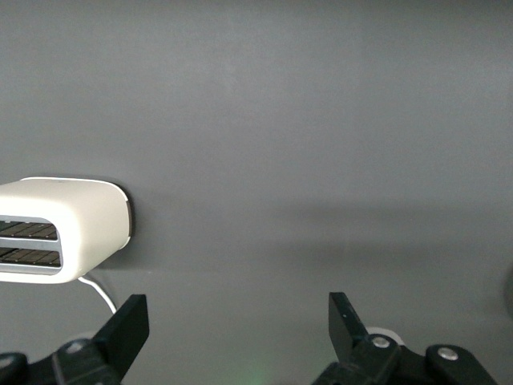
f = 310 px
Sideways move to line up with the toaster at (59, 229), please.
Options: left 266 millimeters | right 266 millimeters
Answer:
left 266 millimeters
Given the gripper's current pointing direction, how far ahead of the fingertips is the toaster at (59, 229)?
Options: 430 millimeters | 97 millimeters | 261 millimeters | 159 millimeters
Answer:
261 millimeters
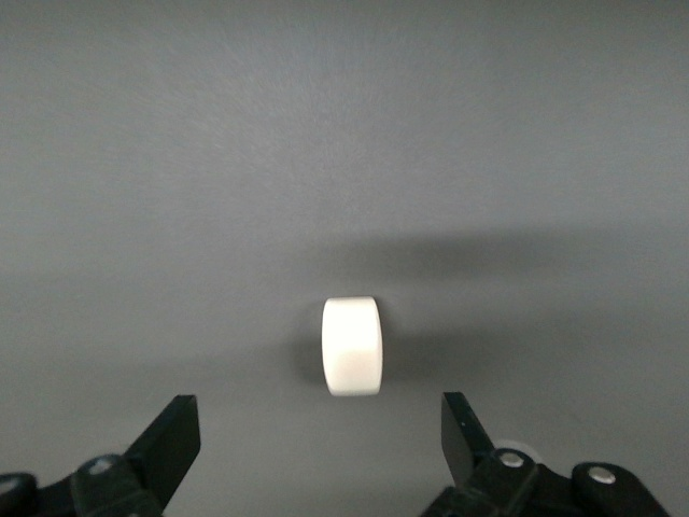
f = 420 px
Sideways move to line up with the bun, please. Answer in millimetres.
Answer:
Right 13 millimeters
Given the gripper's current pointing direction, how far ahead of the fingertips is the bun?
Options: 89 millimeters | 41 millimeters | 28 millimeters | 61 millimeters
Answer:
89 millimeters
